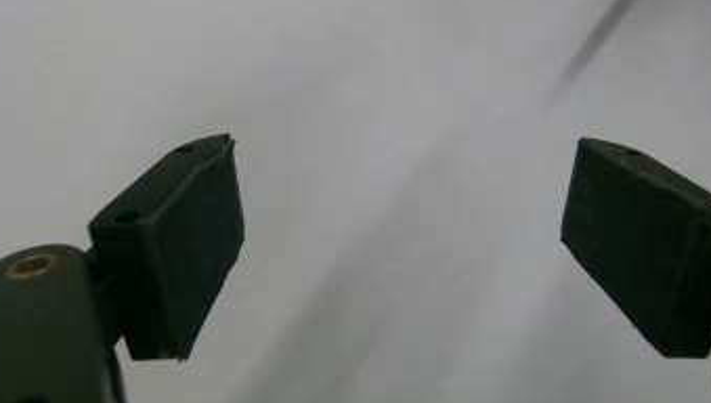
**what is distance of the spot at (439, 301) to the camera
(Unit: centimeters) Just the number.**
14.7

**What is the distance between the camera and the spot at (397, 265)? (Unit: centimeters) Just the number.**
15.2

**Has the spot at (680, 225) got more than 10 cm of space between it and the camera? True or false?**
false

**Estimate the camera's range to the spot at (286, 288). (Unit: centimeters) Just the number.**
15.1

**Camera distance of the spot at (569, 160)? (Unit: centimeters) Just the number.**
16.4

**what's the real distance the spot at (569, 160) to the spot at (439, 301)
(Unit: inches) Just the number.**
2.9

